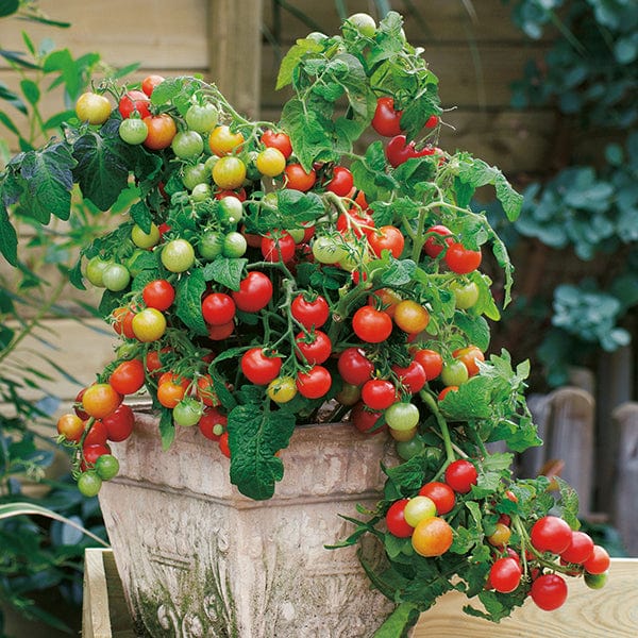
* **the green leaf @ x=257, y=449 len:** 6 centimeters
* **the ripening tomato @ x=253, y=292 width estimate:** 3 centimeters
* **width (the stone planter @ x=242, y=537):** 19 centimeters
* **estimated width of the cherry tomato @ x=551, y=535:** 3 centimeters
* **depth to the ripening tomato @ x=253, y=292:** 106 centimeters
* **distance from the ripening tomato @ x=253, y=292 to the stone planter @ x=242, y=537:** 19 centimeters
